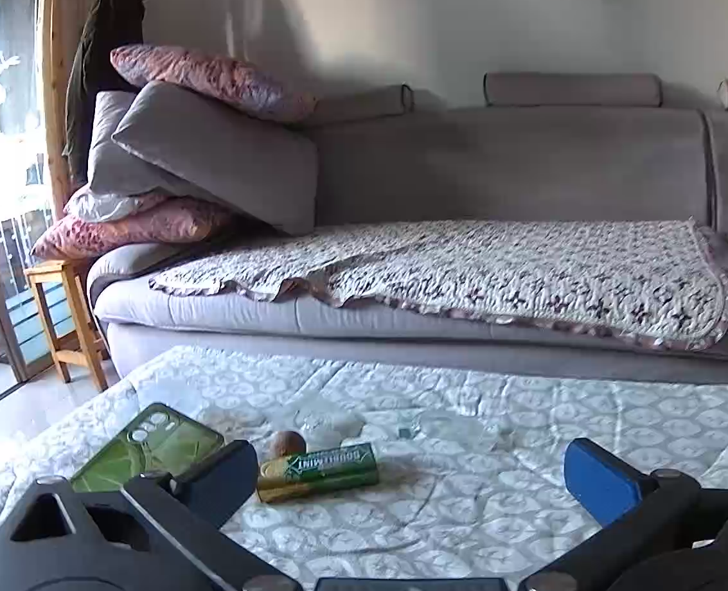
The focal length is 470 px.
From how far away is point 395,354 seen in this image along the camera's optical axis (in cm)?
69.3

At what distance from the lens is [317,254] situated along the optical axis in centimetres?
90.3

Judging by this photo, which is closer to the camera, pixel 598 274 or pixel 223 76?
pixel 598 274

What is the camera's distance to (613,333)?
1.792ft

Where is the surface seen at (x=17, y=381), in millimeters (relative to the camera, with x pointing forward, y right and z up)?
(1335, -1222, -263)

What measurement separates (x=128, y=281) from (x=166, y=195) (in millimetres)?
219

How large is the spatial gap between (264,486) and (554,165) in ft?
3.50

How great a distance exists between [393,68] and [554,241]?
0.73 meters

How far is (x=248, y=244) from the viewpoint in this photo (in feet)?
3.68

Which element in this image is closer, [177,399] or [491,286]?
[177,399]

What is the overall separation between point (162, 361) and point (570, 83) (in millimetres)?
1082

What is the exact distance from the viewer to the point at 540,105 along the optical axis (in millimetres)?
1066

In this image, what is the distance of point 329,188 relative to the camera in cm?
131.5

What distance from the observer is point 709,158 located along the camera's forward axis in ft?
2.94

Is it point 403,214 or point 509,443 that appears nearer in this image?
point 509,443

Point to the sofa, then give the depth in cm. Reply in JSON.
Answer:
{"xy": [535, 186], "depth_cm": 109.4}

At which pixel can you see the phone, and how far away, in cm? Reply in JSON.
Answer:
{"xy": [150, 449], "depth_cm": 24.8}

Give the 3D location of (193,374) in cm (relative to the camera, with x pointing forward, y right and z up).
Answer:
(38.4, -14.5, -6.4)

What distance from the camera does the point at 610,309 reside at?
0.55m
